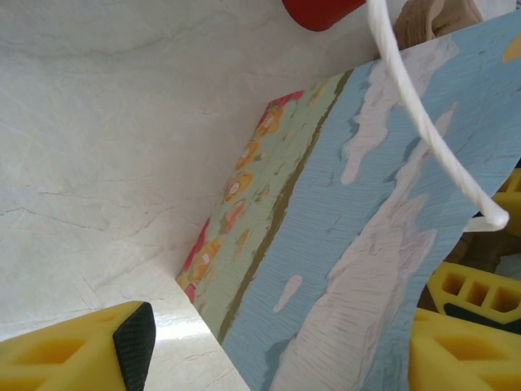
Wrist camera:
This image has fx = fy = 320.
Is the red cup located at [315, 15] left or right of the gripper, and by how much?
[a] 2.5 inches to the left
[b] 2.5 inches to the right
[b]

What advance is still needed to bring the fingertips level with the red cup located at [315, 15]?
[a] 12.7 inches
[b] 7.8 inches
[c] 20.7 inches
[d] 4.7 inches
[a]

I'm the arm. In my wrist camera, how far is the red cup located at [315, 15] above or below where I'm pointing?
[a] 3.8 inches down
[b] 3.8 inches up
[b]

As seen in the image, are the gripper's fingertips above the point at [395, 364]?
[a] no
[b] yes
[b]

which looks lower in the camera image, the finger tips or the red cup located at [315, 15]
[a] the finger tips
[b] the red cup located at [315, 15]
[a]

